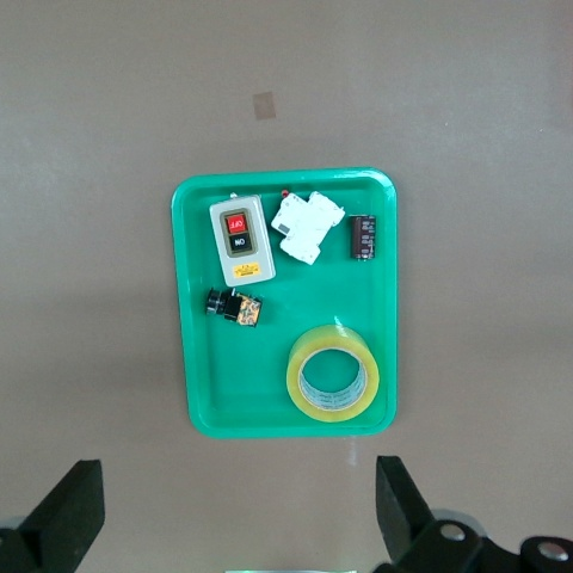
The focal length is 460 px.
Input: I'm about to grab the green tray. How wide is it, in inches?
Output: roughly 10.3 inches
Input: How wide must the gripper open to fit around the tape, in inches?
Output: roughly 4.3 inches
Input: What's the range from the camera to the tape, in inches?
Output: roughly 22.5 inches
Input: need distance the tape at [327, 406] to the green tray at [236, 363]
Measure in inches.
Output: roughly 5.1 inches
